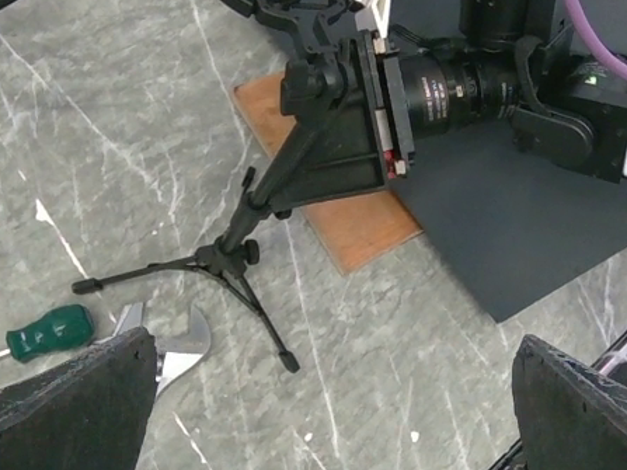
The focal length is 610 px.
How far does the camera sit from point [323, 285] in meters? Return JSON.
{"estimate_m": 0.589}
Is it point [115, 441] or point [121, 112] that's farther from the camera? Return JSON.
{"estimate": "point [121, 112]"}
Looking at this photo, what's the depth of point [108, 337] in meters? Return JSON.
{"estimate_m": 0.501}
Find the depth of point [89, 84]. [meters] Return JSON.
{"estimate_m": 0.587}
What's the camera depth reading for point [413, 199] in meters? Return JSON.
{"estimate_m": 0.613}
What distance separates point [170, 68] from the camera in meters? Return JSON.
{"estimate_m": 0.625}
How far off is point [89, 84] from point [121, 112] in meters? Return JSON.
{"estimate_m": 0.038}
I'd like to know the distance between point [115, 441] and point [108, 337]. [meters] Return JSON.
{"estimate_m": 0.399}
